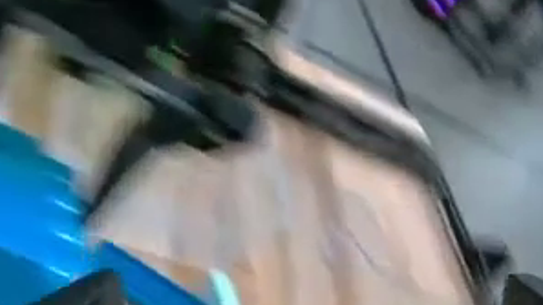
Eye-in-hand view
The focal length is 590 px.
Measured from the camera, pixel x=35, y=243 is 8.1 in away.
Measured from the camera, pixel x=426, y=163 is 35.1 in away.
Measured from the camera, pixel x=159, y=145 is 11.3 in away.
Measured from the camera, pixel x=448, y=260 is 29.9 in away.
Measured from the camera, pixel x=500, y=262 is 31.1 in away.
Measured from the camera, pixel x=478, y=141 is 163.0 in away.
